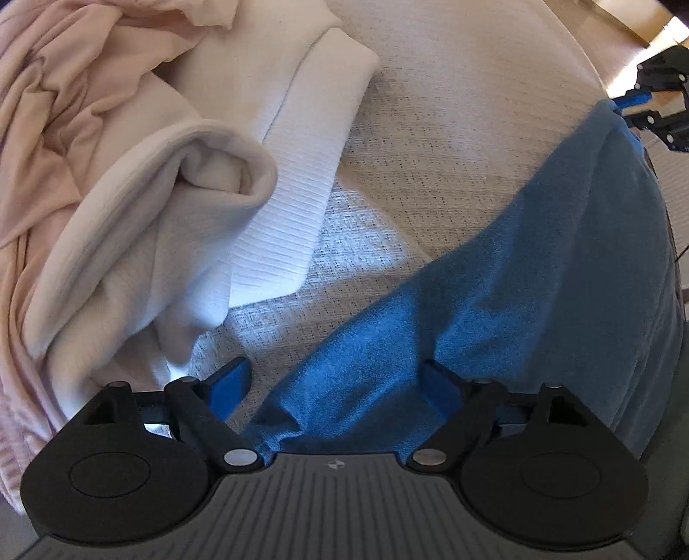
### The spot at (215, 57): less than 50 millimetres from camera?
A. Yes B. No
B

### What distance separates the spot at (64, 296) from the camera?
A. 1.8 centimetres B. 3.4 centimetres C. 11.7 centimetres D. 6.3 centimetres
D

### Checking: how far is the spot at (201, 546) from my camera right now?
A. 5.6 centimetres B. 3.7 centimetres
B

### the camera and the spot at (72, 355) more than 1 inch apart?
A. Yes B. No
A

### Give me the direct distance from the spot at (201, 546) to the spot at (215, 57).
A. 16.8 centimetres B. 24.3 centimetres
A

